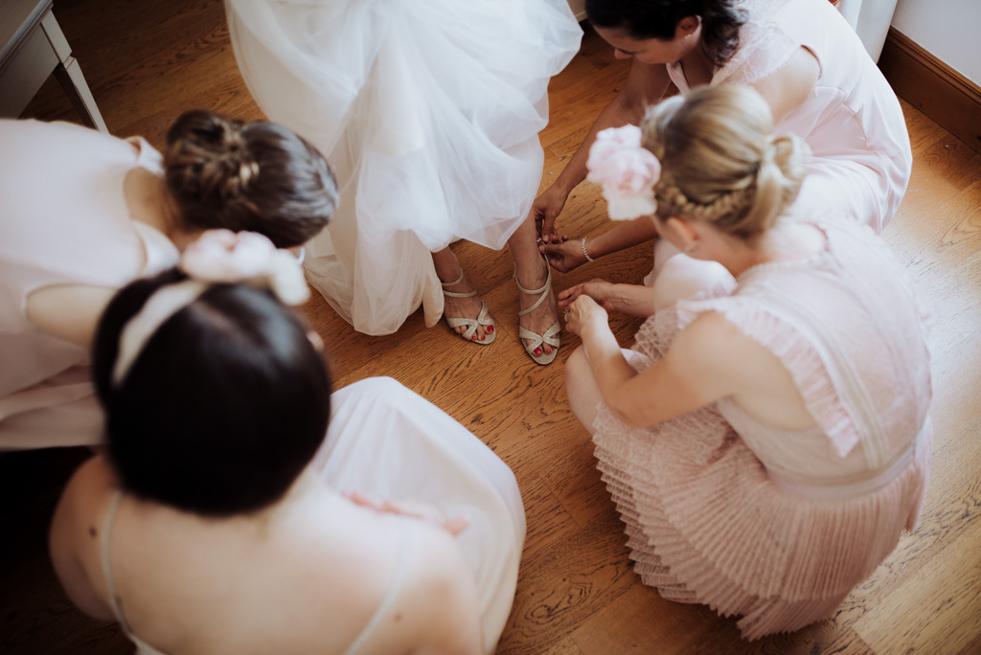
1. I'd like to know the width of the strappy high heel sandal seen at 538,337.
0.3 ft
2. Not the pixel distance, the real one: how far is the strappy high heel sandal seen at 538,337 from the kneeling woman in pink dress seen at 750,375?
2.4 ft
3. Looking at the kneeling woman in pink dress seen at 750,375, how wide is it?
1.6 ft
